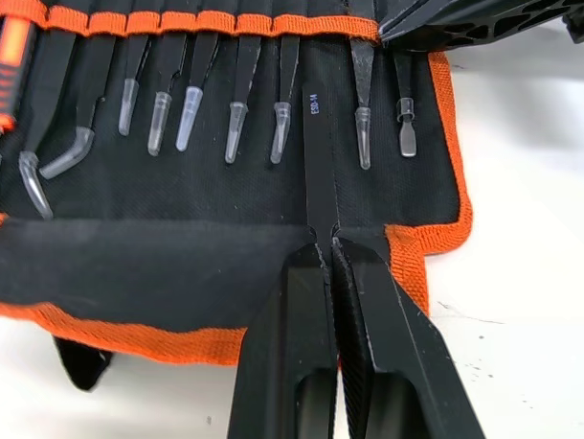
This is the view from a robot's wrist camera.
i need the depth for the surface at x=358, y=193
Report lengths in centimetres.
13.3 centimetres.
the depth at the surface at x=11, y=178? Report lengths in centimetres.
13.2 centimetres.
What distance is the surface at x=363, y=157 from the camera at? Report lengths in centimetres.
13.8 centimetres.
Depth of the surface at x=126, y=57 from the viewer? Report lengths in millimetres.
148 millimetres.
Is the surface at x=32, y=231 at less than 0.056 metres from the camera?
No.
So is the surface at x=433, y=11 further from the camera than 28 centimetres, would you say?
No.
